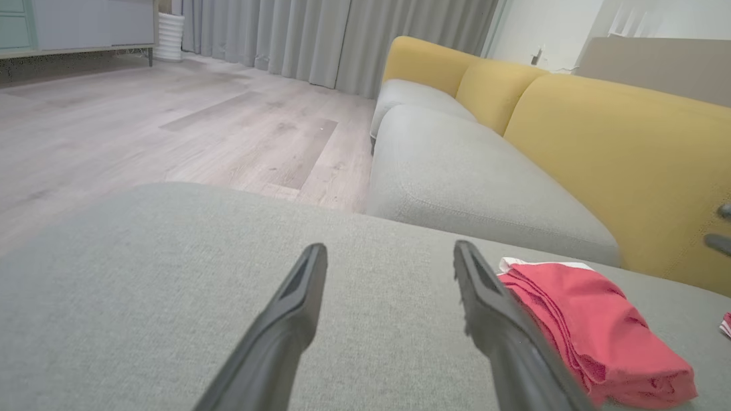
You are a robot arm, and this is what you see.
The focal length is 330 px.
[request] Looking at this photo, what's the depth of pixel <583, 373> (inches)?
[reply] 8.8
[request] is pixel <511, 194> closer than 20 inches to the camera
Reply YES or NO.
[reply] NO
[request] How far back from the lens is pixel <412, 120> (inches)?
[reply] 48.9
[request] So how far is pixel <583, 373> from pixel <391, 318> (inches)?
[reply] 6.1
